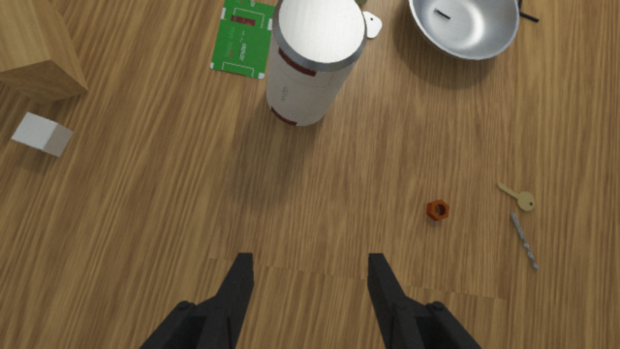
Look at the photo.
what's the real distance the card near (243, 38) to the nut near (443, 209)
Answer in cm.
27.2 centimetres.
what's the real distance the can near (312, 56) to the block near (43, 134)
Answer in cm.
23.1 centimetres.
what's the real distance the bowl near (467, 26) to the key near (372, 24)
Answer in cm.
11.8 centimetres.
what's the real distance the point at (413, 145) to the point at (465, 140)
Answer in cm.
6.4 centimetres.
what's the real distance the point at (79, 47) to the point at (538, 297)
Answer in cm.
52.3 centimetres.
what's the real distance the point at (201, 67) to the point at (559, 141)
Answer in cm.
41.1 centimetres.
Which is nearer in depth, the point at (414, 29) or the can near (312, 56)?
The can near (312, 56).
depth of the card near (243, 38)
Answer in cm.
33.2 centimetres.
